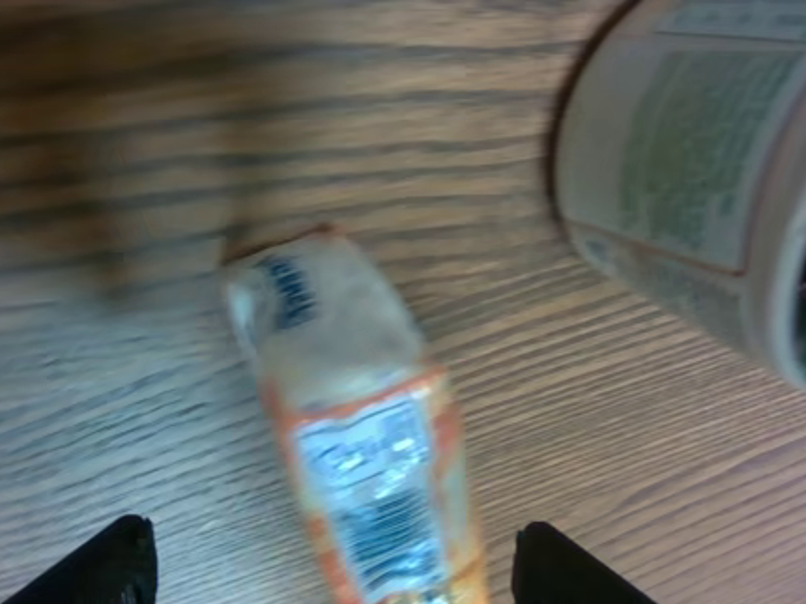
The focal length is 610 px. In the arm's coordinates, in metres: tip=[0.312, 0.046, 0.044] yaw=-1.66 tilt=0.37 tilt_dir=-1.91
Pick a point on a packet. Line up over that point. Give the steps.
Packet: pixel (352, 384)
Going straight down, the gripper lands at: (262, 385)
Offset right in the picture ≈ 0.002 m
Offset up in the picture ≈ 0.029 m
Picture right, in the arm's axes = (cos(yaw), sin(yaw)) = (cos(-1.66), sin(-1.66)) = (-0.089, -0.996)
Picture up, in the arm's axes = (-sin(yaw), cos(yaw)) = (0.996, -0.089)
Move = offset right × picture right + offset up × picture up = 0.002 × (-0.089, -0.996) + 0.029 × (0.996, -0.089) = (0.029, -0.005) m
New position = tip + move = (0.312, 0.046) + (0.029, -0.005) = (0.341, 0.041) m
Distance to move = √(0.029² + (-0.005)²) = 0.029 m
Lined up to begin with (within 0.02 m)? 0.029 ≥ 0.02, so no
